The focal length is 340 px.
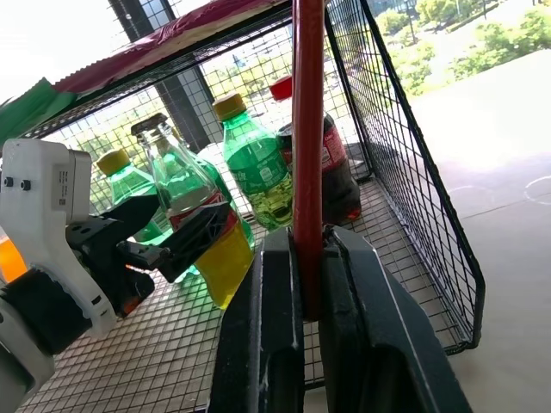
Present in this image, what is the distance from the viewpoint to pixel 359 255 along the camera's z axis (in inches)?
3.06

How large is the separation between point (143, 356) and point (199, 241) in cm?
15.9

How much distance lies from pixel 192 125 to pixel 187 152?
18.63 inches

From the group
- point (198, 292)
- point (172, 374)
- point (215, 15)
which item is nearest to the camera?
point (215, 15)

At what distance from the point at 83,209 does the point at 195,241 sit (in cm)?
6.6

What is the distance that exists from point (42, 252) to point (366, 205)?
27.7cm

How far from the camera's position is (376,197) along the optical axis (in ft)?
1.147

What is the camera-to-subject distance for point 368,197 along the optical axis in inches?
13.99

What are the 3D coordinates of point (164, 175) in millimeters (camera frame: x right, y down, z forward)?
(-84, -25, 268)

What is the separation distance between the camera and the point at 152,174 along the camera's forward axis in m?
0.274

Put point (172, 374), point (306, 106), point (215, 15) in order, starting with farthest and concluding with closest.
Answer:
1. point (172, 374)
2. point (215, 15)
3. point (306, 106)

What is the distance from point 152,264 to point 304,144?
0.467ft

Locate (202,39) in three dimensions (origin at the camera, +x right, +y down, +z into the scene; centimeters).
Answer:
(-3.5, -8.5, 17.1)

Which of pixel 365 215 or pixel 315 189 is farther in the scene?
pixel 365 215

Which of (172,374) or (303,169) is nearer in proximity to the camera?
(303,169)

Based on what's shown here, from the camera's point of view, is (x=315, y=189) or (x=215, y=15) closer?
(x=315, y=189)

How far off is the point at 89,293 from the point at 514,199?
0.323 meters

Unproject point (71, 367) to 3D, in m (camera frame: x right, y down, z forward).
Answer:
(-0.195, 0.158, 0.328)

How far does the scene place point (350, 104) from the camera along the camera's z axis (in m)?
0.370

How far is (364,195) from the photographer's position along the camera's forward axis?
361 millimetres

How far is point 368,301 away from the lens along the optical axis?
2.53 inches

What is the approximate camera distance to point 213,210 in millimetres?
237

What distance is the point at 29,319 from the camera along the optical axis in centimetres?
17.0
